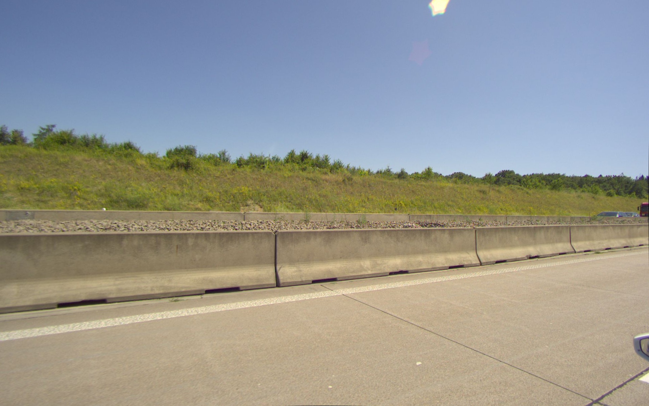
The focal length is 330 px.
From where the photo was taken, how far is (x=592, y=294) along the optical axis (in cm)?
595

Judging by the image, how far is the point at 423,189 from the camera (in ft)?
155

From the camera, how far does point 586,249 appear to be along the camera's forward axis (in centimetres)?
1283

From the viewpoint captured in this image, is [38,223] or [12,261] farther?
[38,223]

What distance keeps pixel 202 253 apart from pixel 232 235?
0.59 meters

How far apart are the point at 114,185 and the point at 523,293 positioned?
29318 millimetres

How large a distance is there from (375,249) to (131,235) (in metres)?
4.86

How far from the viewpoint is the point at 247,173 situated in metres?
35.0

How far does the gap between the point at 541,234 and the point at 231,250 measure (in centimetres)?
1082

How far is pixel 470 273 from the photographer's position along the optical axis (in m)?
7.77

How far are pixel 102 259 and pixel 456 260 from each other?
311 inches

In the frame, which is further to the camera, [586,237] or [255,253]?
[586,237]

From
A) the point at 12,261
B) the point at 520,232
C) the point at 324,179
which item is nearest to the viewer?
the point at 12,261

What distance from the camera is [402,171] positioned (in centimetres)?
5054

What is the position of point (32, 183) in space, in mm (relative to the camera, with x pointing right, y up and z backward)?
(-20932, 1467, -23695)

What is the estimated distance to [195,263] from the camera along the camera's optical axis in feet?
18.9

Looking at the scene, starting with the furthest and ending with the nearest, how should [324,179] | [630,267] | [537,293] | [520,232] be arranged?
1. [324,179]
2. [520,232]
3. [630,267]
4. [537,293]

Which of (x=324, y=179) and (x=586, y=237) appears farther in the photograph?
(x=324, y=179)

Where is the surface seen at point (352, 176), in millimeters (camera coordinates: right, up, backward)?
(3311, 3569, -42658)

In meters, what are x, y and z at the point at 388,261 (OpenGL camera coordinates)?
(1.44, -1.26, -7.75)

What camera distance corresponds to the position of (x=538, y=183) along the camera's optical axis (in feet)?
242

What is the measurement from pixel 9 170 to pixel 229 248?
1123 inches

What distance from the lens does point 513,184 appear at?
67.0 meters
